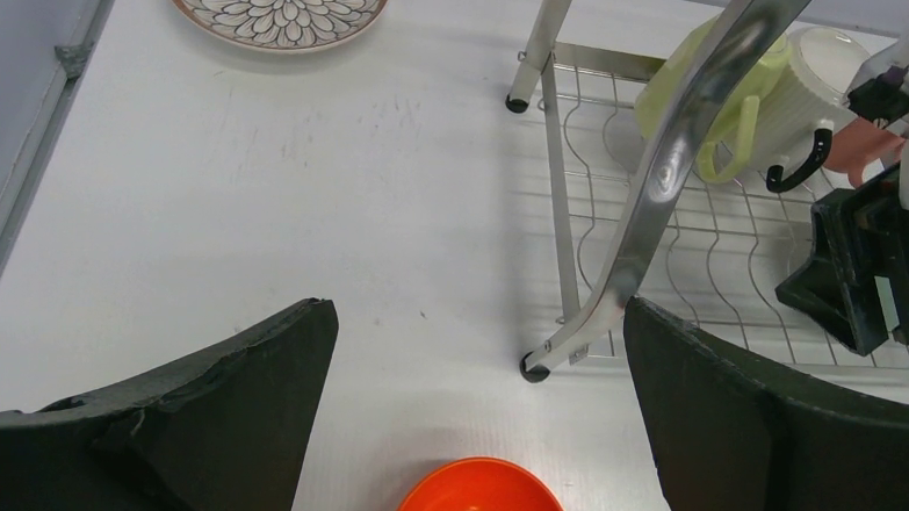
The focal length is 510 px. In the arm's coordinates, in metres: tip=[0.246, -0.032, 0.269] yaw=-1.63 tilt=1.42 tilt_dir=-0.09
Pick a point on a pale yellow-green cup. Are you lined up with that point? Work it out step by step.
Pale yellow-green cup: at (736, 119)
Going straight down, the gripper lands at: (400, 444)
Error right in the picture ≈ 0.229 m
Error up in the picture ≈ 0.228 m
Picture right, in the arm's axes = (cos(yaw), sin(yaw)) = (cos(-1.63), sin(-1.63)) = (-0.059, -0.998)
Picture up, in the arm's axes = (-sin(yaw), cos(yaw)) = (0.998, -0.059)
Move = error right · picture right + error up · picture up = 0.229 · (-0.059, -0.998) + 0.228 · (0.998, -0.059) = (0.214, -0.242) m
Goal = tip + move = (0.246, -0.032) + (0.214, -0.242) = (0.460, -0.274) m
Distance to move = √(0.214² + (-0.242)²) = 0.323 m
Lined up (within 0.02 m)? 0.323 ≥ 0.02, so no
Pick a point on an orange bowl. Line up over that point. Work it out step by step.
Orange bowl: at (480, 488)
Going straight down, the gripper lands at: (400, 444)
Error right in the picture ≈ 0.049 m
Error up in the picture ≈ -0.029 m
Picture right, in the arm's axes = (cos(yaw), sin(yaw)) = (cos(-1.63), sin(-1.63)) = (-0.059, -0.998)
Picture up, in the arm's axes = (-sin(yaw), cos(yaw)) = (0.998, -0.059)
Move = error right · picture right + error up · picture up = 0.049 · (-0.059, -0.998) + (-0.029) · (0.998, -0.059) = (-0.032, -0.047) m
Goal = tip + move = (0.246, -0.032) + (-0.032, -0.047) = (0.214, -0.079) m
Distance to move = √((-0.032)² + (-0.047)²) = 0.057 m
Lined up to begin with (within 0.02 m)? 0.057 ≥ 0.02, so no
